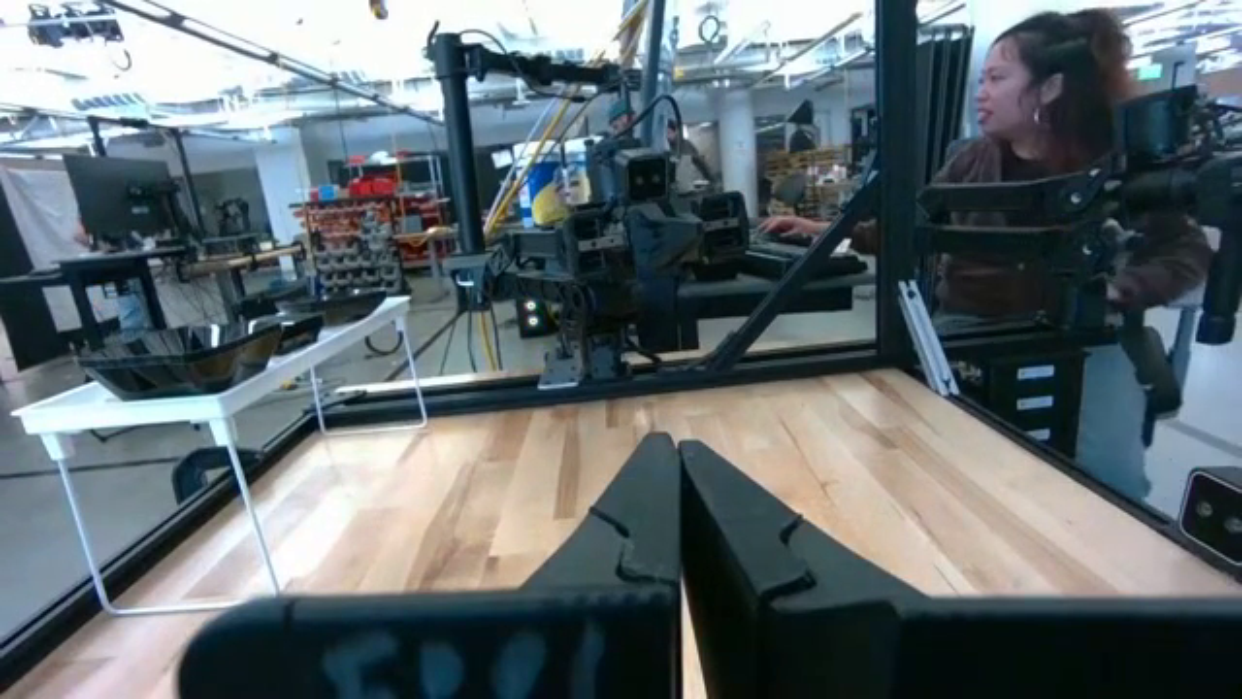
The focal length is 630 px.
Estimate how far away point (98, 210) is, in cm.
333.4
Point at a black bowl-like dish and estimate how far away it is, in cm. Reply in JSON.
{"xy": [191, 360], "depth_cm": 38.7}
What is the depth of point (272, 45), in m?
3.789
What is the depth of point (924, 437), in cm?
46.6
